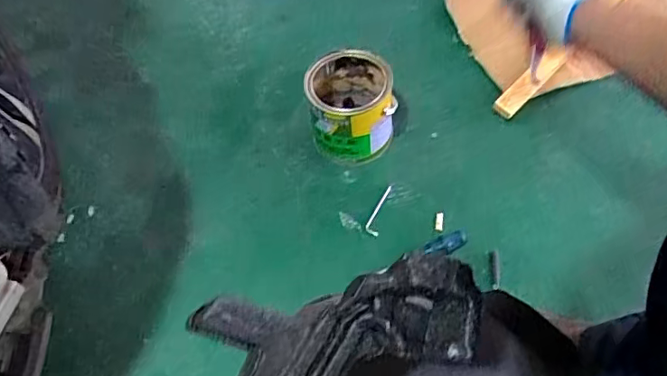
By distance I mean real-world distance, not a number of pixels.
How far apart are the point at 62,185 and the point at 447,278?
0.931 meters

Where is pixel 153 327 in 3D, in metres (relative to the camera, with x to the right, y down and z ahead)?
(-0.319, 0.247, 0.995)

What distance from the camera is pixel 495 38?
120.9 cm

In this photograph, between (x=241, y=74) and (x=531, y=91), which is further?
(x=241, y=74)

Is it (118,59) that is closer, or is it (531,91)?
(531,91)

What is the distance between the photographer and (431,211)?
3.374 ft

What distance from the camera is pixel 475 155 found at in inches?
41.93

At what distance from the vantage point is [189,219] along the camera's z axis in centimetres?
107.0

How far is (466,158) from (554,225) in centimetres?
19.8

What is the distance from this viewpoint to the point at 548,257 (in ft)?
3.159

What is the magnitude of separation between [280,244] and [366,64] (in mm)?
371

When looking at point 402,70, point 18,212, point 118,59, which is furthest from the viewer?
point 118,59

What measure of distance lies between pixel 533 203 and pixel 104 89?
2.989 feet

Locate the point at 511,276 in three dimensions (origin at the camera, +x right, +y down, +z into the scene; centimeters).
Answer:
(29.7, 14.7, 94.1)

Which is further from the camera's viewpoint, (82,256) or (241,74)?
(241,74)

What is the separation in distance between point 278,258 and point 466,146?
419 millimetres

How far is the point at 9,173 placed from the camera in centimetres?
74.1

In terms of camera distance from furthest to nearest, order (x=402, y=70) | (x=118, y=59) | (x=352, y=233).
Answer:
(x=118, y=59) → (x=402, y=70) → (x=352, y=233)

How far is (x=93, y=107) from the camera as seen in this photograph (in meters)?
1.190

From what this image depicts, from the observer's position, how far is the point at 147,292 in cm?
99.0

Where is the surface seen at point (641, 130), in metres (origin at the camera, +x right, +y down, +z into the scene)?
(0.596, -0.111, 1.091)

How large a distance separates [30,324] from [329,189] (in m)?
0.525

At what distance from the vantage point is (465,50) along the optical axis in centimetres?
119.5
